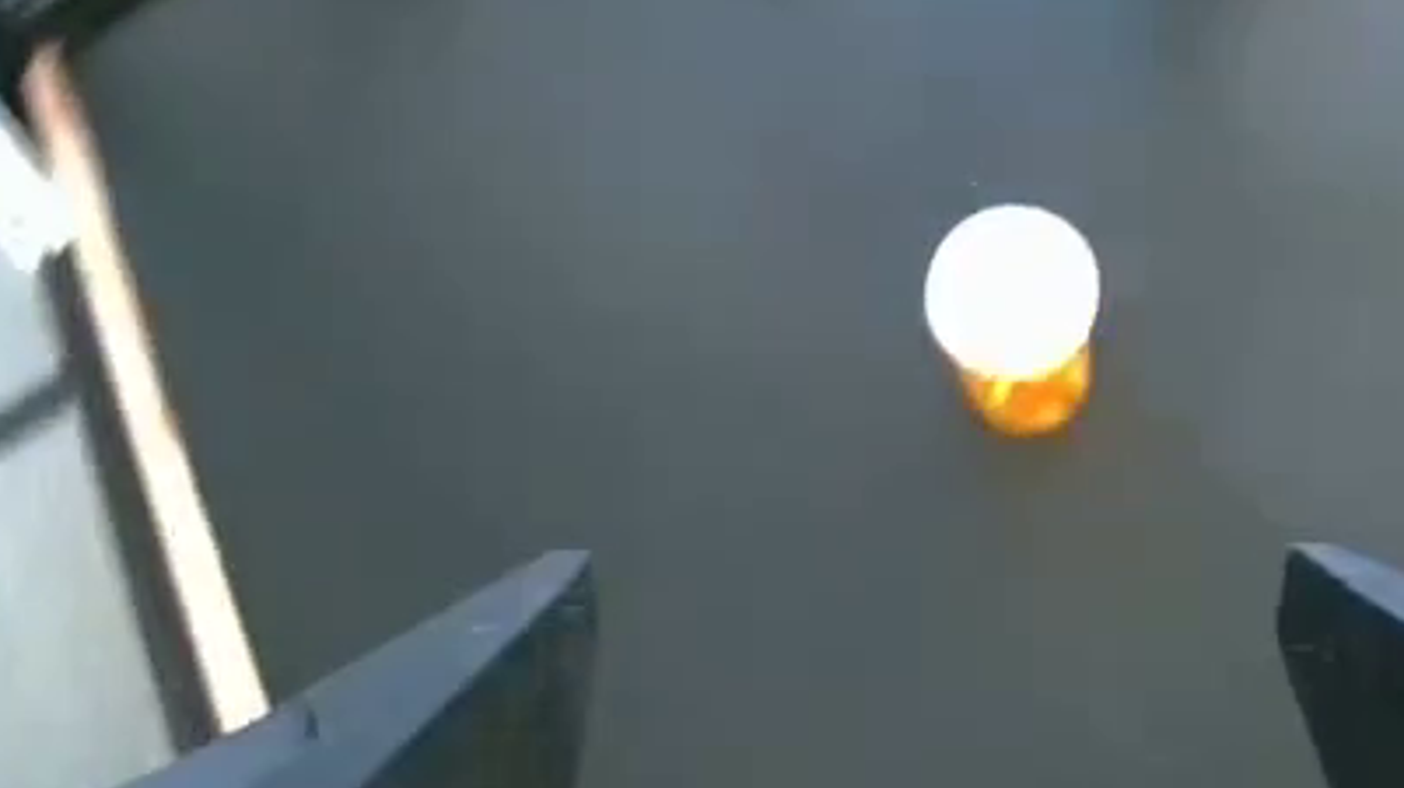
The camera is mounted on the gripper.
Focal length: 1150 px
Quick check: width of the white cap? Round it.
I'd estimate 5 cm.
